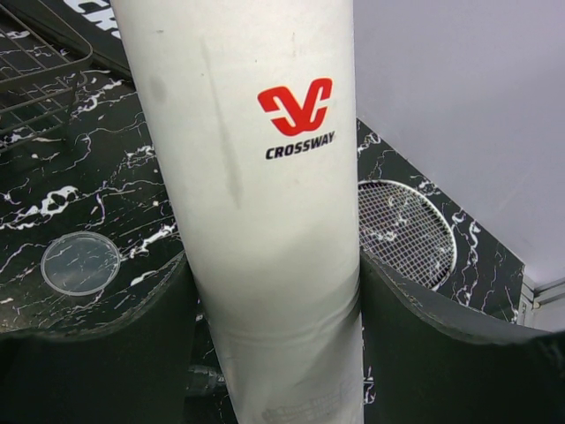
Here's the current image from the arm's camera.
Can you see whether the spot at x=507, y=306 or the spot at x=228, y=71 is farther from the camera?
the spot at x=507, y=306
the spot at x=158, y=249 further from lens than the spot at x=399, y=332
yes
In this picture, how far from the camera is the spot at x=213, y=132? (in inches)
3.2in
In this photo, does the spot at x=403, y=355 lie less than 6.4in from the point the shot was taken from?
yes
